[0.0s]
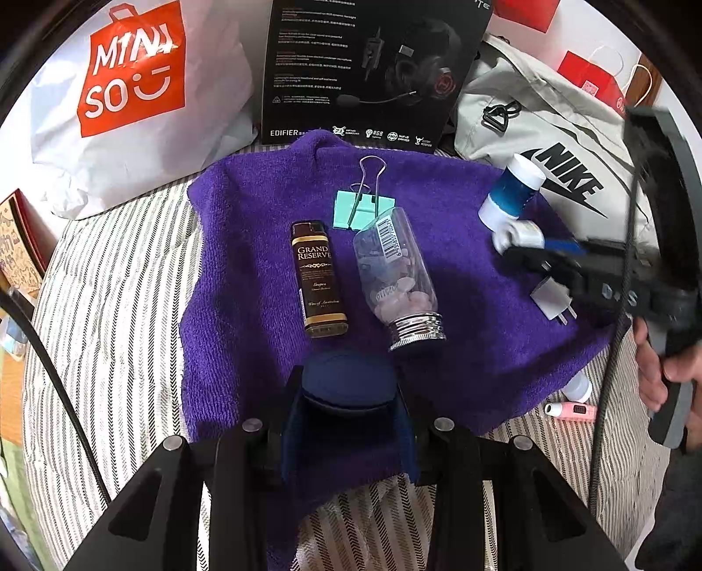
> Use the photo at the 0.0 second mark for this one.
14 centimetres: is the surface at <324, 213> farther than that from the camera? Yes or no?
Yes
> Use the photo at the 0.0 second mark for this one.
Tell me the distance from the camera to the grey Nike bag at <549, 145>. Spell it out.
Twenty centimetres
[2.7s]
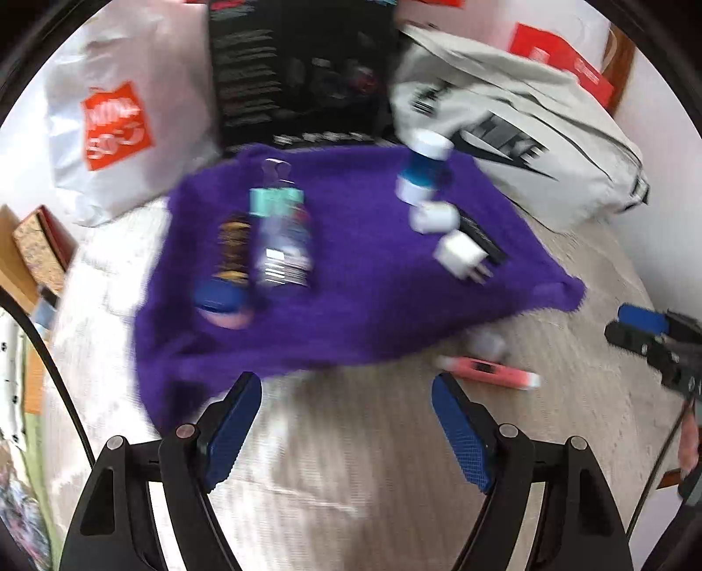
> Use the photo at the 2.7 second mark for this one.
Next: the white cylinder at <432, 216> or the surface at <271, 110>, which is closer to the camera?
The white cylinder at <432, 216>
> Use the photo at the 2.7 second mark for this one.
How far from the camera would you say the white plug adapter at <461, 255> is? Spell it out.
Nineteen centimetres
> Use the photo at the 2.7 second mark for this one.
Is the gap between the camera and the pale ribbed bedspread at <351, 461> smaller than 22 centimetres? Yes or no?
Yes
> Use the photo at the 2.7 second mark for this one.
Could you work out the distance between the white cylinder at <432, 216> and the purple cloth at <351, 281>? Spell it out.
Nine centimetres
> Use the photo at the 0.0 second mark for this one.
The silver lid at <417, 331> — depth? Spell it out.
Twelve centimetres
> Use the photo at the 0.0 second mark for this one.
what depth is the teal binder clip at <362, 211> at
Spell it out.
Eighteen centimetres
